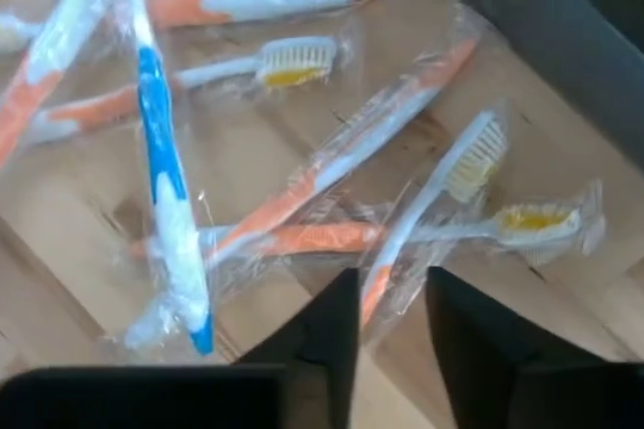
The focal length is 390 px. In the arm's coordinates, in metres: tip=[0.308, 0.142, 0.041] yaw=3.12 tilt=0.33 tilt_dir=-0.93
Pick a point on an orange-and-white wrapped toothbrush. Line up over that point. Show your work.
Orange-and-white wrapped toothbrush: at (421, 200)
Going straight down, the gripper lands at: (411, 251)
Gap right in the picture ≈ 0.004 m
Gap up in the picture ≈ 0.021 m
Picture right, in the arm's axes = (cos(yaw), sin(yaw)) = (cos(3.12), sin(3.12)) = (-1.000, 0.022)
Picture up, in the arm's axes = (-sin(yaw), cos(yaw)) = (-0.022, -1.000)
Move = gap right · picture right + gap up · picture up = 0.004 · (-1.000, 0.022) + 0.021 · (-0.022, -1.000) = (-0.004, -0.021) m
Target = tip + move = (0.308, 0.142) + (-0.004, -0.021) = (0.304, 0.121) m
Length of the move = √((-0.004)² + (-0.021)²) = 0.021 m
Lined up to begin with (within 0.02 m)? 0.021 ≥ 0.02, so no
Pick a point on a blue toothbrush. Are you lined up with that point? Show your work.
Blue toothbrush: at (169, 215)
Going straight down, the gripper lands at: (411, 251)
Gap right in the picture ≈ -0.089 m
Gap up in the picture ≈ 0.015 m
Picture right, in the arm's axes = (cos(yaw), sin(yaw)) = (cos(3.12), sin(3.12)) = (-1.000, 0.022)
Picture up, in the arm's axes = (-sin(yaw), cos(yaw)) = (-0.022, -1.000)
Move = gap right · picture right + gap up · picture up = -0.089 · (-1.000, 0.022) + 0.015 · (-0.022, -1.000) = (0.089, -0.017) m
Target = tip + move = (0.308, 0.142) + (0.089, -0.017) = (0.397, 0.125) m
Length of the move = √(0.089² + (-0.017)²) = 0.091 m
Lined up (within 0.02 m)? 0.091 ≥ 0.02, so no
